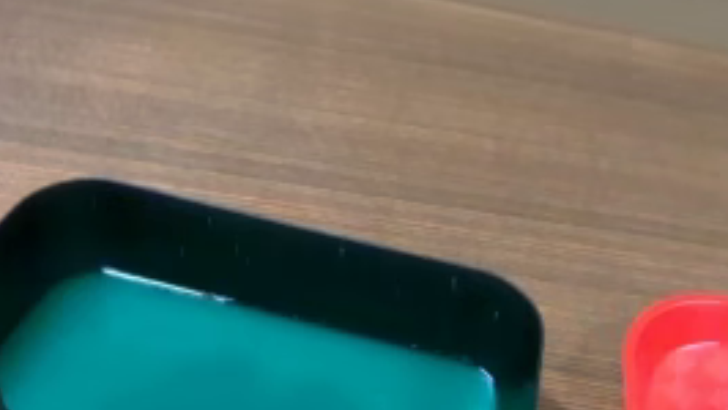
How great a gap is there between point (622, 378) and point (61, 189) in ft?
0.716

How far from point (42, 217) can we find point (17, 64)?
0.582 ft

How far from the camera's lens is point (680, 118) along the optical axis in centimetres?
50.8

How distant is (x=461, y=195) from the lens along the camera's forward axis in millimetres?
425

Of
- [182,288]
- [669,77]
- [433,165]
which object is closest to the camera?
[182,288]

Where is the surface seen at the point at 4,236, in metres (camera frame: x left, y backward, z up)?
(0.119, -0.314, -0.009)

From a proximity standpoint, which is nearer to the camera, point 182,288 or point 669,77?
point 182,288

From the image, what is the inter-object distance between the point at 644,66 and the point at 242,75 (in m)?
0.257

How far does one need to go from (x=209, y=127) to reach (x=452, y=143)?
123 mm

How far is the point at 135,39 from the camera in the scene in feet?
1.675

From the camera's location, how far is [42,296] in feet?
1.118

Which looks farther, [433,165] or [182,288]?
[433,165]

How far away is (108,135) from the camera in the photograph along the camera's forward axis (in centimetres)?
43.4

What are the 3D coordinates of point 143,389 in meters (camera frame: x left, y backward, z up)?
(0.072, -0.314, -0.060)

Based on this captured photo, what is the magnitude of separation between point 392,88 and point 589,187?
0.416 ft

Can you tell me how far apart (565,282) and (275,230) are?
133 mm

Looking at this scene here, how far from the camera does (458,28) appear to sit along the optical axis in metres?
0.569

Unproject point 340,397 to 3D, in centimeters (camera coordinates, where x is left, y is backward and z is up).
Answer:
(0.7, -31.9, -6.5)

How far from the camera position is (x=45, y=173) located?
0.406m

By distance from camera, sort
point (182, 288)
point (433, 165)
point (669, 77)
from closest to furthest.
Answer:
point (182, 288)
point (433, 165)
point (669, 77)

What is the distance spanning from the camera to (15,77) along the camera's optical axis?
46.5 centimetres

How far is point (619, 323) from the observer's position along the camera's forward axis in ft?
1.196
